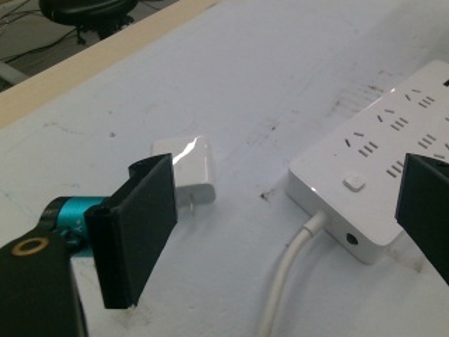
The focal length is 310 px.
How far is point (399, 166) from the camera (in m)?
0.223
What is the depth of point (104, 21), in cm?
99.3
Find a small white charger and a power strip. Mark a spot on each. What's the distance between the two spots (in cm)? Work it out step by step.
Small white charger: pixel (188, 149), depth ≈ 23.4 cm
Power strip: pixel (438, 115), depth ≈ 25.5 cm
Difference across the image ≈ 20.7 cm
Depth difference = 25.5 - 23.4 = 2.1 cm
Distance = √(difference across the image² + depth difference²) = √(20.7² + 2.1²) = 20.8 cm
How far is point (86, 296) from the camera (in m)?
0.193
